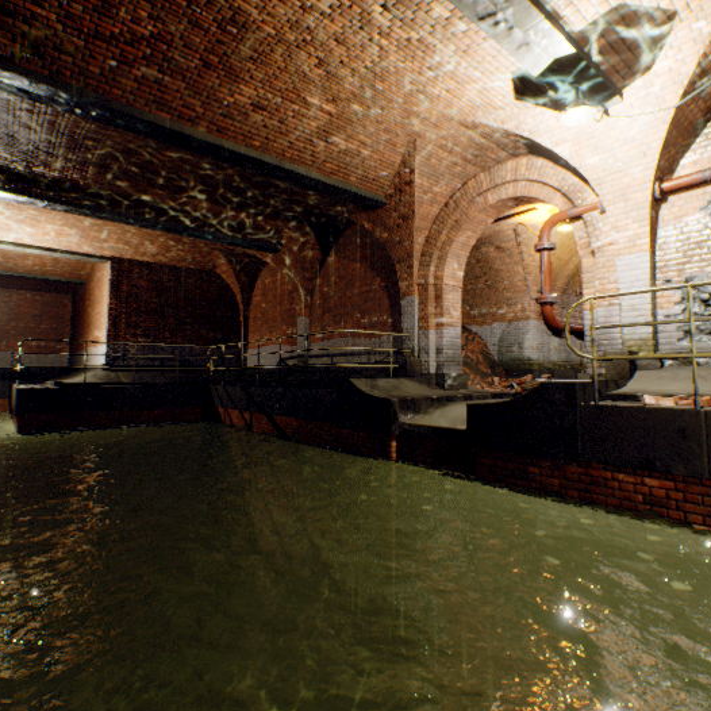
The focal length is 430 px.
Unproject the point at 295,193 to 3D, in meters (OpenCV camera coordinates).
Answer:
(-1.43, -3.91, 10.32)

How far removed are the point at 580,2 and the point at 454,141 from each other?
3490 millimetres

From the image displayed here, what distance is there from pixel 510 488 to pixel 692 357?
2759mm

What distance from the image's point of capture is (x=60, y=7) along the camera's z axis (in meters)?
5.08

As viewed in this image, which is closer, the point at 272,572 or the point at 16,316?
the point at 272,572

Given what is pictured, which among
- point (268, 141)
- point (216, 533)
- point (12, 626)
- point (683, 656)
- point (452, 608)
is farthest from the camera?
point (216, 533)

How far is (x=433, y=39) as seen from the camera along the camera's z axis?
5.27 metres

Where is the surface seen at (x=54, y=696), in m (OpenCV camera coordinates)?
(-5.34, 6.06, 8.26)

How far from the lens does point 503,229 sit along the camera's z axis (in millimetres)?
12171

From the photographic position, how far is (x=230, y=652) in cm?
882

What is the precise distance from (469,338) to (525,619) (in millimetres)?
10074

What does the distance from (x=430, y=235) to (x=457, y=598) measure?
7380 millimetres

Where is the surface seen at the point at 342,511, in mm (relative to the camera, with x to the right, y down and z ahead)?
(-240, 3163, 9012)

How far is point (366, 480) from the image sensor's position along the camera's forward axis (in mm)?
8437

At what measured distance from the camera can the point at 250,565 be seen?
11429 millimetres

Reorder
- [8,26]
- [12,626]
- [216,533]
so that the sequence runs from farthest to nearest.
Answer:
[216,533] → [12,626] → [8,26]

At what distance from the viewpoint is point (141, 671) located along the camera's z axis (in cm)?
873

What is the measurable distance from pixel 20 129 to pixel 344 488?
355 inches

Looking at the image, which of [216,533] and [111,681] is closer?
[111,681]

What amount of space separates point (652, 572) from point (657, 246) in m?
4.72

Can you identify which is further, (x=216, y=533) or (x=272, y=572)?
(x=216, y=533)

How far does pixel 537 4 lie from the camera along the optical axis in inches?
175

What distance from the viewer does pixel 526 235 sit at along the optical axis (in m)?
12.5
